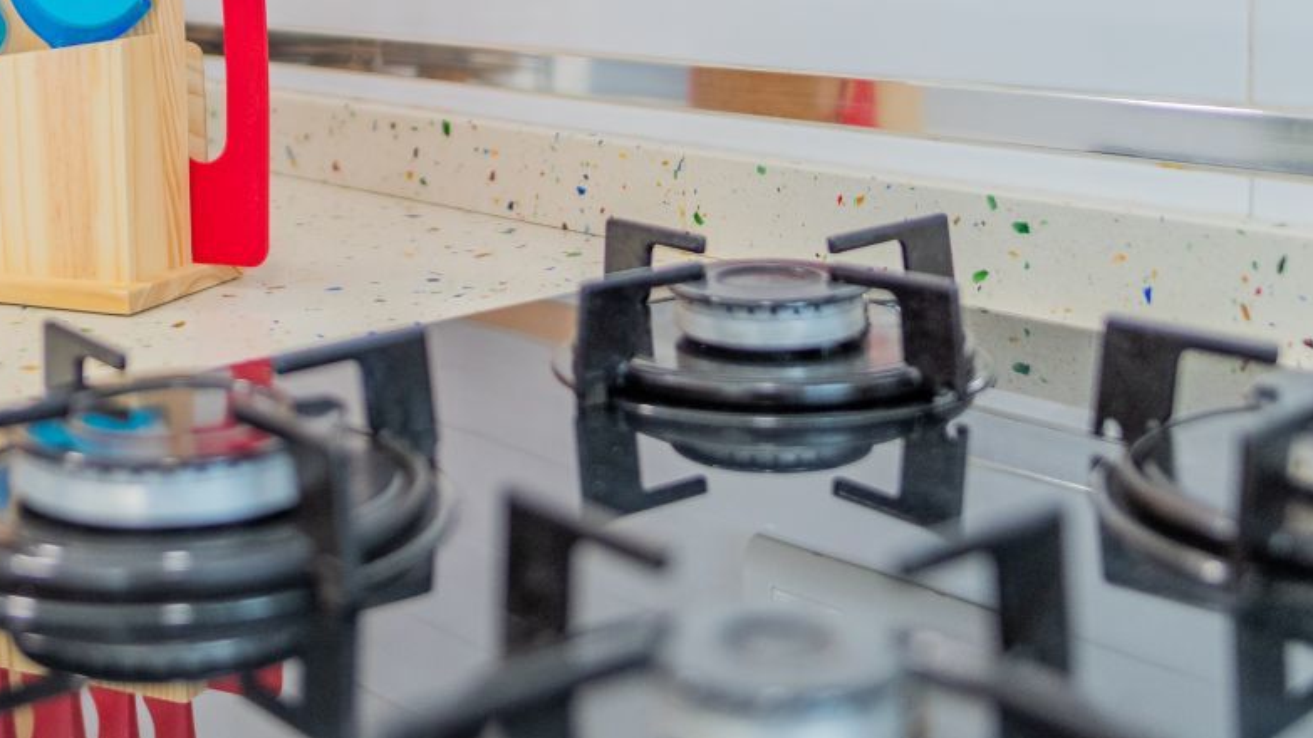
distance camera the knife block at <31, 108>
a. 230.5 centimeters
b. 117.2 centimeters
b. 117.2 centimeters

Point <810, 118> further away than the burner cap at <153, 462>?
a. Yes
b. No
a. Yes

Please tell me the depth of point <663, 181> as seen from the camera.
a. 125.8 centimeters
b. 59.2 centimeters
a. 125.8 centimeters

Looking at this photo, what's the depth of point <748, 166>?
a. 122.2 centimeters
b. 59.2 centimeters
a. 122.2 centimeters

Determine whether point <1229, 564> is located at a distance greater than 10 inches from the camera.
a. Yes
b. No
a. Yes

